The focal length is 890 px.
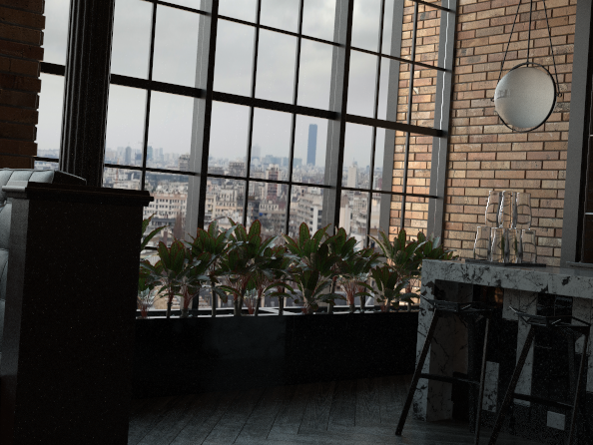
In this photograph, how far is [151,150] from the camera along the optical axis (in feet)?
18.6

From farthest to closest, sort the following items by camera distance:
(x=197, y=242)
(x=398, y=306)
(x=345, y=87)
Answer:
(x=345, y=87) → (x=398, y=306) → (x=197, y=242)

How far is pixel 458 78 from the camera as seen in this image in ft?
24.3

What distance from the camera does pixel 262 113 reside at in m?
6.22

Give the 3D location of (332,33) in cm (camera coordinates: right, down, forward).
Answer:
(27, -142, 663)

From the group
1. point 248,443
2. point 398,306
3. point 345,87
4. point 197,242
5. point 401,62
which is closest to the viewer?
point 248,443

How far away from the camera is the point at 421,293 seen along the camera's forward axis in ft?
16.5

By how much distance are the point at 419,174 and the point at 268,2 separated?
2.01 m

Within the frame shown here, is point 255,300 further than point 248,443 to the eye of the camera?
Yes

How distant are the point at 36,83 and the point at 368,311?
9.06 ft

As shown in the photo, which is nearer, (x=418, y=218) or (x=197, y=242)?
(x=197, y=242)

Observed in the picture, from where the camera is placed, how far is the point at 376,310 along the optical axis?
6.69m

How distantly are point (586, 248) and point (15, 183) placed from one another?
4.82 meters

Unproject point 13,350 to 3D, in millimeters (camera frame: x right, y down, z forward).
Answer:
(-931, 422, 2897)

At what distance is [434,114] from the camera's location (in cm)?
741

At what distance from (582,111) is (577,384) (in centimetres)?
301

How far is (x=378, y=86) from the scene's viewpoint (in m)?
6.95

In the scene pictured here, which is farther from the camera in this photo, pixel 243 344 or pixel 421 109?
pixel 421 109

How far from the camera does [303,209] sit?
6522mm

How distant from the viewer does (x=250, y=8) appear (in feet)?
20.1

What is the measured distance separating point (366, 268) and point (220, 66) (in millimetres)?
1824

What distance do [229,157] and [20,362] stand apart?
132 inches

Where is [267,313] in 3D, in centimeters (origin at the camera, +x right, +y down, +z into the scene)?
(-19, 60, 584)
